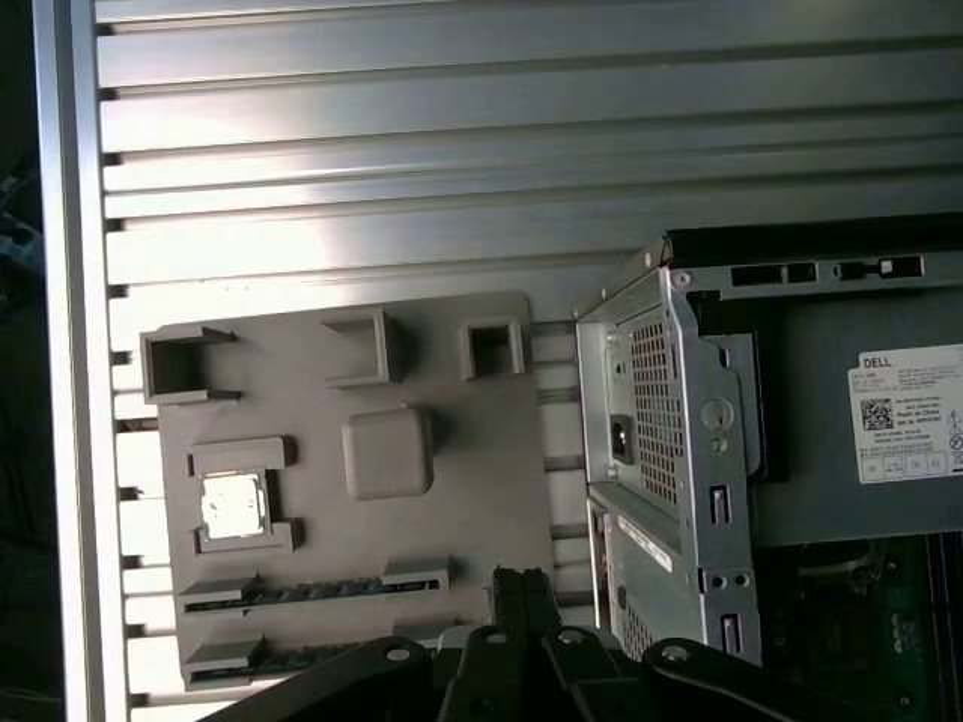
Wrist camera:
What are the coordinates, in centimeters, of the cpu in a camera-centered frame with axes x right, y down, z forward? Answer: (-13.7, 7.4, 32.7)
